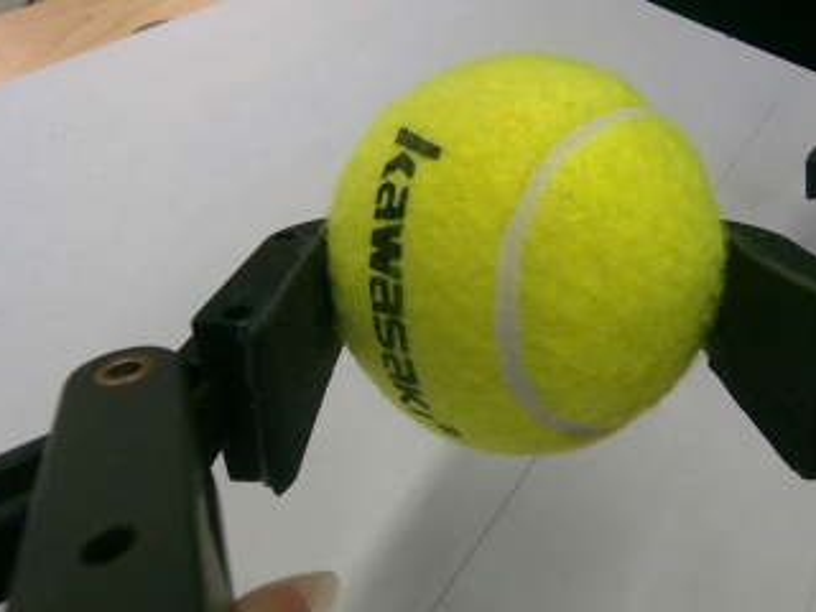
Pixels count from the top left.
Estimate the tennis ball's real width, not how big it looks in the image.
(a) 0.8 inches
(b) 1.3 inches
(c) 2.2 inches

c

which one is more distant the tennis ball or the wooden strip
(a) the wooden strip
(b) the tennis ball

a

